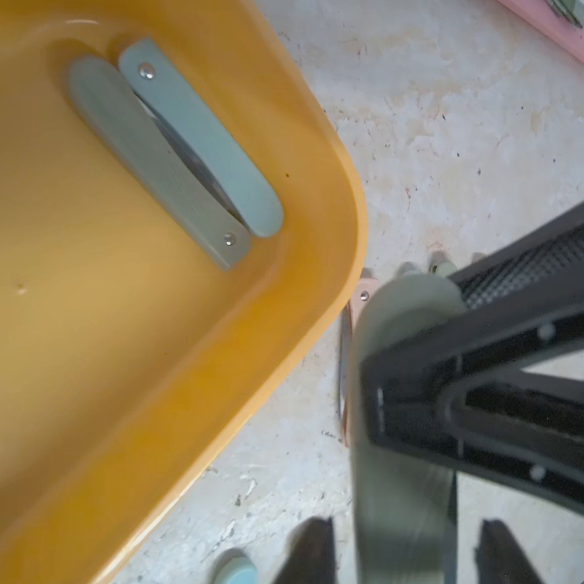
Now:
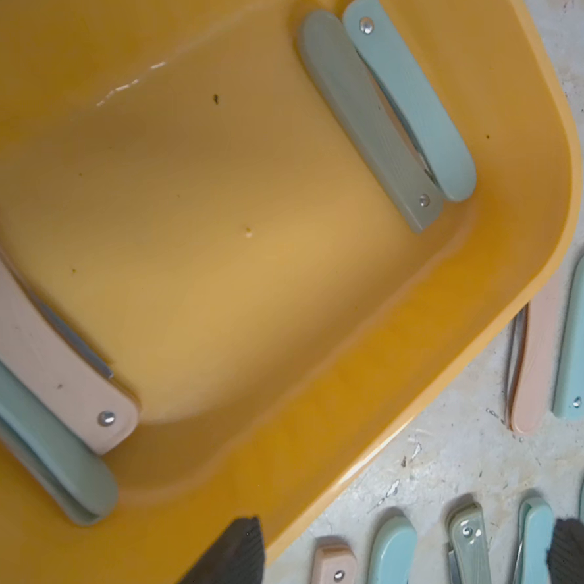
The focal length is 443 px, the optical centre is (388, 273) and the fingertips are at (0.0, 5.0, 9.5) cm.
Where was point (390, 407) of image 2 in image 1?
[192, 451]
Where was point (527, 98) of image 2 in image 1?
[310, 141]
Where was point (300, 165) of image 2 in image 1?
[82, 214]
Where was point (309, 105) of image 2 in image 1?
[87, 151]
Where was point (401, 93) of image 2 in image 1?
[193, 137]
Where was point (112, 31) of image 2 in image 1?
out of view
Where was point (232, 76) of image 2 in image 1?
out of view
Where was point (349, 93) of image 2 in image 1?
[131, 139]
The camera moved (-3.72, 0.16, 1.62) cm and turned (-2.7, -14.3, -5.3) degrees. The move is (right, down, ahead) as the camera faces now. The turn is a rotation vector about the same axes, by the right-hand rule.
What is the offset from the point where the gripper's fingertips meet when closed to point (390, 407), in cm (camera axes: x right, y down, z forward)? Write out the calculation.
Match in image 1: (192, 451)
Lens distortion: small
Without the rotation = (192, 451) rotated by (2.7, 14.3, 5.3) degrees = (302, 403)
Shift in x = 302 - 390 = -88 px
Pixels from centre = 302 - 388 = -86 px
Depth = (focal length * move right - pixels from centre * move ahead) / shift = (443 * (-3.72) - (-86) * 1.62) / (-88) = (-1647.96 - (-139.32)) / (-88) = -1508.64 / (-88) = 17.1 cm
Right of the camera ≈ 0.1 cm
Down from the camera ≈ 4.9 cm
Offset = (right, down, depth) - fingertips = (0.1, 4.9, 17.1) - (0.0, 5.0, 9.5) = (0.1, -0.1, 7.6) cm
Would closing now pinch that exact spot? no
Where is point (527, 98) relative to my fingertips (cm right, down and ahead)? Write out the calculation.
Match in image 1: (310, 141)
Lens distortion: small
Without the rotation = (310, 141) rotated by (2.7, 14.3, 5.3) degrees = (435, 118)
Shift in x = 435 - 527 = -92 px
Pixels from centre = 435 - 388 = 47 px
Depth = (focal length * move right - pixels from centre * move ahead) / shift = (443 * (-3.72) - 47 * 1.62) / (-92) = (-1647.96 - 76.14) / (-92) = -1724.1 / (-92) = 18.7 cm
Right of the camera ≈ 5.9 cm
Down from the camera ≈ -7.0 cm
Offset = (right, down, depth) - fingertips = (5.9, -7.0, 18.7) - (0.0, 5.0, 9.5) = (5.9, -12.0, 9.2) cm
Would closing now pinch that exact spot? no
